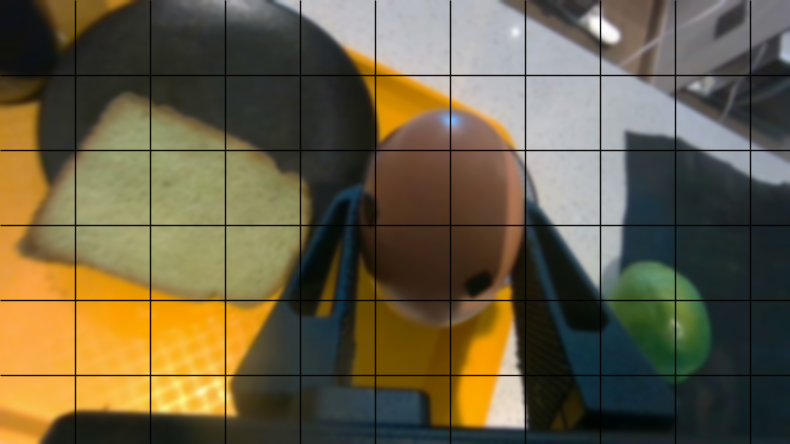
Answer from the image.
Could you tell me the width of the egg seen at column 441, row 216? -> roughly 3.9 centimeters
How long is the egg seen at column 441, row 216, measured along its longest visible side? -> roughly 5.5 centimeters
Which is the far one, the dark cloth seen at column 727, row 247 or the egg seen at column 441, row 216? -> the dark cloth
